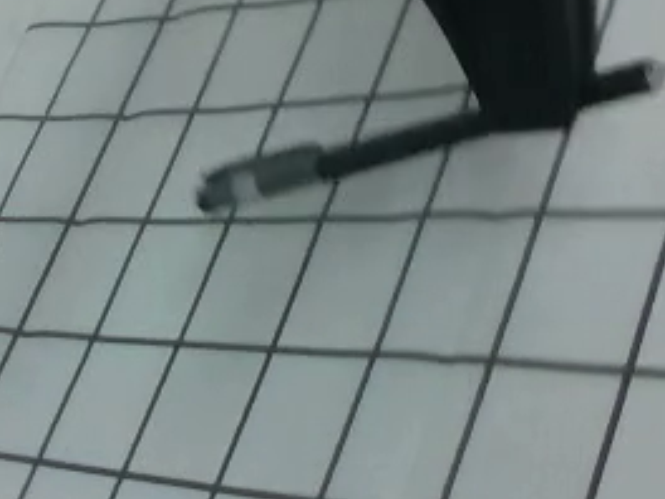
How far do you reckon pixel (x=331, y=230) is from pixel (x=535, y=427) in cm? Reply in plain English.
Taking depth into account, pixel (x=331, y=230) and pixel (x=535, y=427) are 12.1 cm apart.
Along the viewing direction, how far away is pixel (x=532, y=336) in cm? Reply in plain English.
The distance from the camera to pixel (x=532, y=336) is 47.6 cm.
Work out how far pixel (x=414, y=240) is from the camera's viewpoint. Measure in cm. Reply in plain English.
Relative to the camera, pixel (x=414, y=240) sits at a depth of 52.0 cm.
